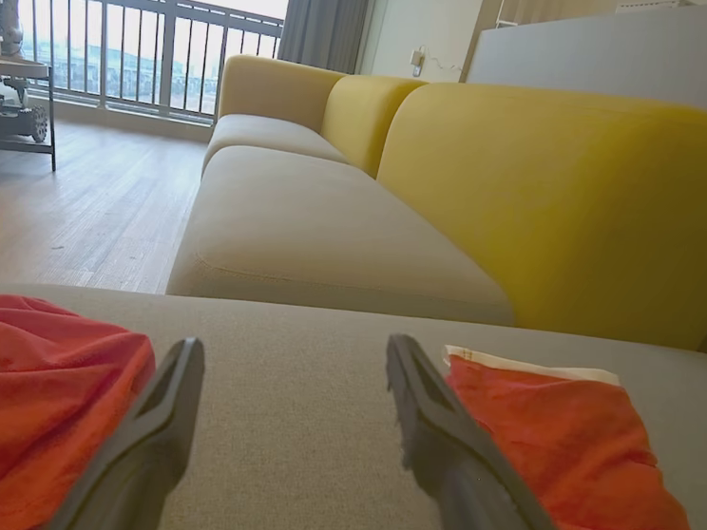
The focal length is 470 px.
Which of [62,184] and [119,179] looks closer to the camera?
[62,184]

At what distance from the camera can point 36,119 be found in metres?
2.513

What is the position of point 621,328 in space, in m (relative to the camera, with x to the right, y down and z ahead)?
(0.443, 0.107, 0.819)

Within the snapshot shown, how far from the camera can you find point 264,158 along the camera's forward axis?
148.5cm

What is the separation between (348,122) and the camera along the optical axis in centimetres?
227.8

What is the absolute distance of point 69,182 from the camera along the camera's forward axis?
78.75 inches

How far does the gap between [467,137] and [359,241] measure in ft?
1.628

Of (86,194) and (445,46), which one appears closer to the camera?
(86,194)

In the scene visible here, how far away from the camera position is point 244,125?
7.299 ft

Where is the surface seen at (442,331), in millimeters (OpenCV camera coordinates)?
(98, 75, 528)

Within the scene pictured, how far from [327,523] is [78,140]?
326.7cm

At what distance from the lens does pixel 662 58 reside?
110.5 cm

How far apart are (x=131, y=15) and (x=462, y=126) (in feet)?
10.997

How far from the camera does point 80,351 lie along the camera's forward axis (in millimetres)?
254

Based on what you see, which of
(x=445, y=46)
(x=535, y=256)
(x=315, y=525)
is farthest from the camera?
(x=445, y=46)

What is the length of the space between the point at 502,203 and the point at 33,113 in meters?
2.681

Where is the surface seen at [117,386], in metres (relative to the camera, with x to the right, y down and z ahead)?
(-0.134, 0.069, 0.246)

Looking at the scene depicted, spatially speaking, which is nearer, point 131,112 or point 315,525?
point 315,525

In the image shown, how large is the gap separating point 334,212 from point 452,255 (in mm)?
269

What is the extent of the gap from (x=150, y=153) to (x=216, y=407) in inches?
118.20

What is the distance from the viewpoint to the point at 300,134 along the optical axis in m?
2.285

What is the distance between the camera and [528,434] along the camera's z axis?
30.7 centimetres

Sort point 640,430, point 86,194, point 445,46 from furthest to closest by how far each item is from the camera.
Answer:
point 445,46 → point 86,194 → point 640,430
